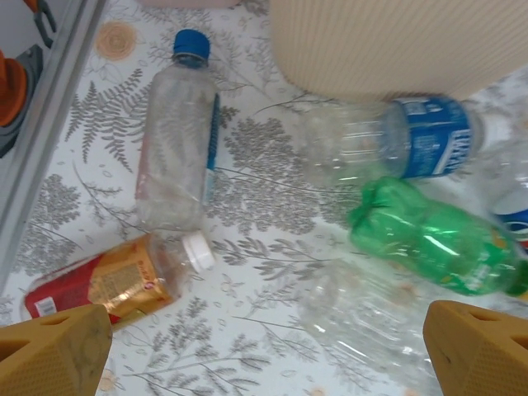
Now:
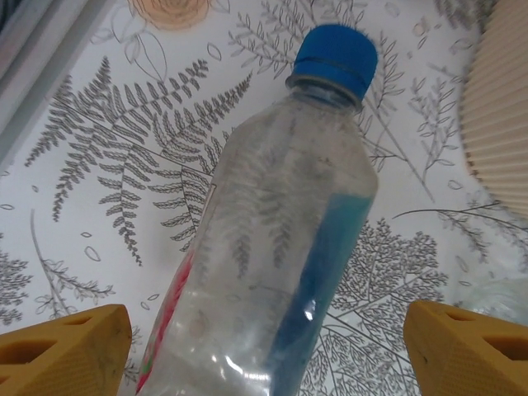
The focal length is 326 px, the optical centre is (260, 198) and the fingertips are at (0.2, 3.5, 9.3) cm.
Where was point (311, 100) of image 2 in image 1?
[183, 62]
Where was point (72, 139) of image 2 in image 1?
[84, 122]
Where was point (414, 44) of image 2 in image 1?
[240, 30]
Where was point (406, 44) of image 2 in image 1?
[236, 31]
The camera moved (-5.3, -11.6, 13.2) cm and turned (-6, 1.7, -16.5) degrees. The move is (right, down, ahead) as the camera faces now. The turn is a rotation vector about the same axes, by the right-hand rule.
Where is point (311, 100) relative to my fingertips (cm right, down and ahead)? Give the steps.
Match in image 1: (183, 62)
Lens distortion: small
Without the rotation = (183, 62) rotated by (6, -1.7, 16.5) degrees = (218, 0)
Disparity in y = 0 - 100 = -100 px
Pixels from centre = 0 - 198 = -198 px
Depth = (focal length * move down - pixels from centre * move ahead) / disparity = (326 * (-11.6) - (-198) * 13.2) / (-100) = (-3781.6 - (-2613.6)) / (-100) = -1168 / (-100) = 11.7 cm
Right of the camera = (x - centre x) * depth / focal length = (311 - 260) * 11.7 / 326 = 1.8 cm
Down from the camera = (y - centre y) * depth / focal length = (100 - 198) * 11.7 / 326 = -3.5 cm
Offset = (right, down, depth) - fingertips = (1.8, -3.5, 11.7) - (0.2, 3.5, 9.3) = (1.6, -7.0, 2.4) cm
Between the fingers? no
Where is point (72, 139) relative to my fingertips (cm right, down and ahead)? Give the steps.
Match in image 1: (84, 122)
Lens distortion: small
Without the rotation = (84, 122) rotated by (6, -1.7, 16.5) degrees = (100, 32)
Disparity in y = 32 - 139 = -107 px
Pixels from centre = 32 - 198 = -166 px
Depth = (focal length * move down - pixels from centre * move ahead) / disparity = (326 * (-11.6) - (-166) * 13.2) / (-107) = (-3781.6 - (-2191.2)) / (-107) = -1590.4 / (-107) = 14.9 cm
Right of the camera = (x - centre x) * depth / focal length = (72 - 260) * 14.9 / 326 = -8.6 cm
Down from the camera = (y - centre y) * depth / focal length = (139 - 198) * 14.9 / 326 = -2.7 cm
Offset = (right, down, depth) - fingertips = (-8.6, -2.7, 14.9) - (0.2, 3.5, 9.3) = (-8.8, -6.2, 5.6) cm
Between the fingers? no
